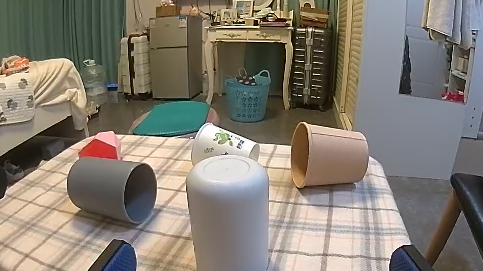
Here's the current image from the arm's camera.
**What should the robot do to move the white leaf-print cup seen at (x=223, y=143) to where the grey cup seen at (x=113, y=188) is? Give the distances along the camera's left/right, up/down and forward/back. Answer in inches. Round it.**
4 inches left / 2 inches down / 5 inches back

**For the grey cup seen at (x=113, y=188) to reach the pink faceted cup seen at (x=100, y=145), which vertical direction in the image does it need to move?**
Up

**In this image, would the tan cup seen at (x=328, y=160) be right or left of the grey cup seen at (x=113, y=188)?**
Right

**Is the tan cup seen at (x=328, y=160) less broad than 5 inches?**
Yes

